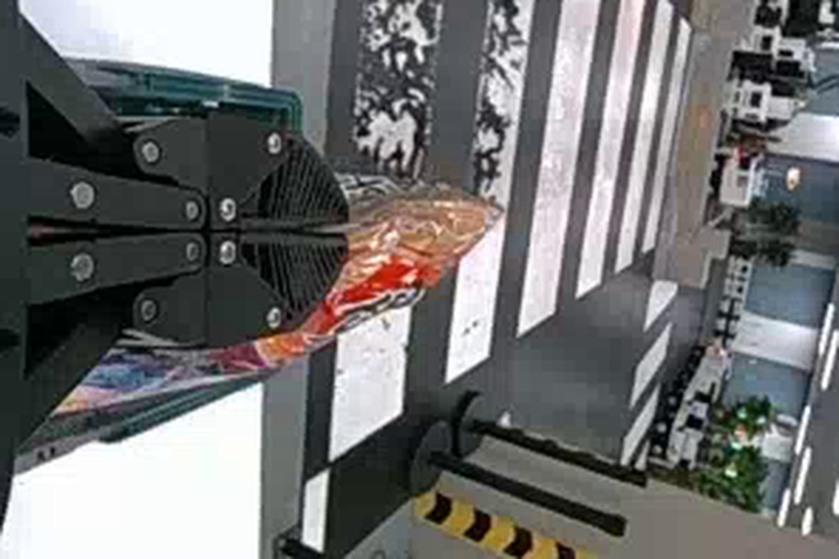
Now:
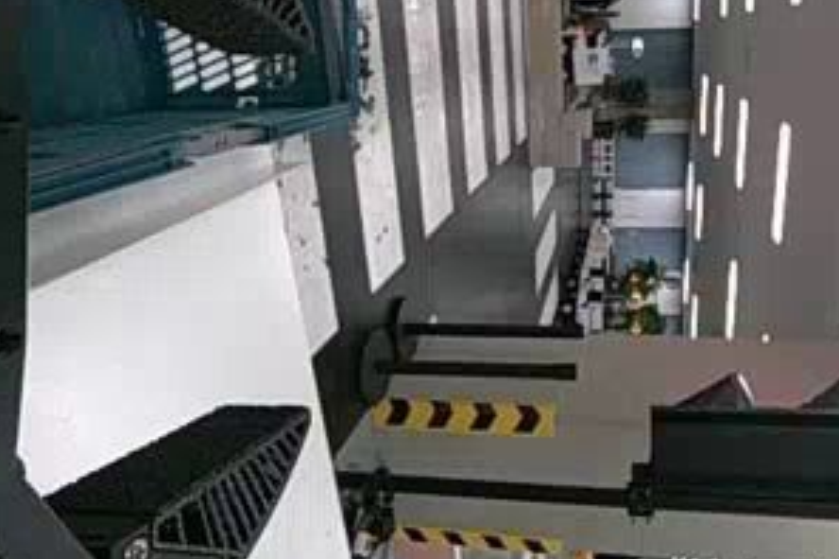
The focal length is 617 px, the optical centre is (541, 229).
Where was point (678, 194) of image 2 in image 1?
[812, 333]
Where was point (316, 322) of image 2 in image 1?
[378, 404]
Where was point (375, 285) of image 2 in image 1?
[451, 375]
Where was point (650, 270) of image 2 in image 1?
[762, 410]
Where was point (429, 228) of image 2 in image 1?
[523, 326]
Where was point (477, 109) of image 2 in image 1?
[605, 214]
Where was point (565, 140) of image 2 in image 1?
[696, 255]
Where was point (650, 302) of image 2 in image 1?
[754, 444]
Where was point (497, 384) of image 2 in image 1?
[542, 515]
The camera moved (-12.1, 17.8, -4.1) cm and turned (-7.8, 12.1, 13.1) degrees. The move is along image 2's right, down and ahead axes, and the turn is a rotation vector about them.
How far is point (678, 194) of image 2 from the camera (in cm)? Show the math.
Same point in image 1: (812, 333)
Lens distortion: small
Corrected for the turn = (812, 333) rotated by (7.8, -12.1, -13.1) degrees = (673, 199)
Parallax in x = 673 - 678 = -5 px, too small to triangulate
Depth ≈ 1403.0 cm
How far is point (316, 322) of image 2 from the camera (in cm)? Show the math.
Same point in image 1: (378, 404)
Lens distortion: small
Corrected for the turn = (378, 404) rotated by (7.8, -12.1, -13.1) degrees = (275, 375)
Parallax in y = 375 - 322 = 53 px
Pixels from centre = 375 - 229 = 146 px
Depth = (focal length × move down - pixels from centre × move ahead) / parallax = (617 × 17.8 - 146 × (-4.1)) / 53 = (10982.6 - (-598.6)) / 53 = 11581.2 / 53 = 218.5 cm
